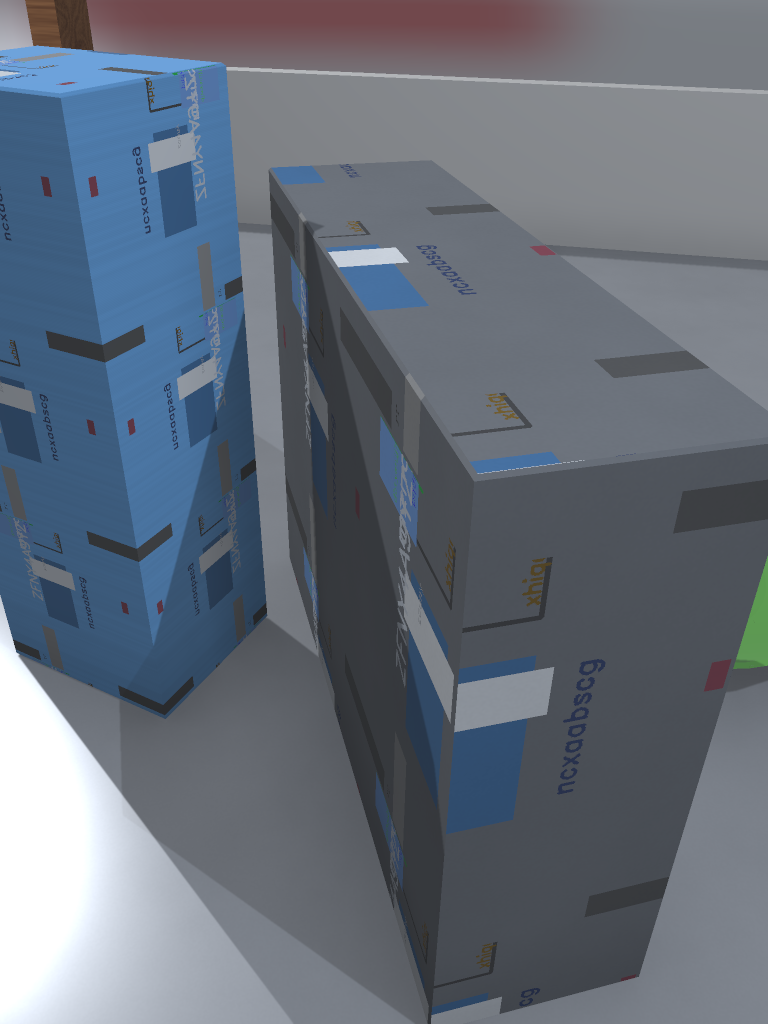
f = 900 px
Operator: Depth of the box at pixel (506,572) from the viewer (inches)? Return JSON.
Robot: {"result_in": 6.0}
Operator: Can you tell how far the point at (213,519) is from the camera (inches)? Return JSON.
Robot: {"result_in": 12.3}
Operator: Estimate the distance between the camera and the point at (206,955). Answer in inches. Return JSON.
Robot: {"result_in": 9.7}
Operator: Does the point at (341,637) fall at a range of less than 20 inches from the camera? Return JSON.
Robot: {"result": true}
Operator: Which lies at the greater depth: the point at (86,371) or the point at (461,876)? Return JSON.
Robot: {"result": "point at (86,371)"}
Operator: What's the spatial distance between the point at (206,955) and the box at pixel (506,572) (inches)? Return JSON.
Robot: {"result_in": 6.4}
